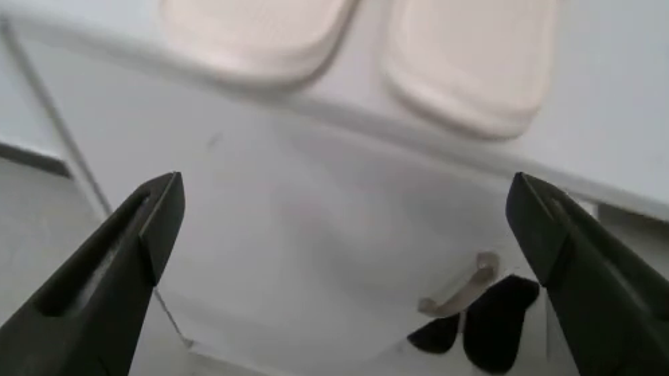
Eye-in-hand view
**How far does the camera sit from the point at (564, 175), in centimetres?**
Roughly 20.9 cm.

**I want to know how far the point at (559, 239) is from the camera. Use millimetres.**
Roughly 106 mm.

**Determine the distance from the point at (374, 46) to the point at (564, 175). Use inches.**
Roughly 4.3 in.

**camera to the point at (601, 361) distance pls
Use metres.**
Roughly 0.091 m.

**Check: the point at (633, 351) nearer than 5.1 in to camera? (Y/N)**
Y.

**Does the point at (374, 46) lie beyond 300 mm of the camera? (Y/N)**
N.

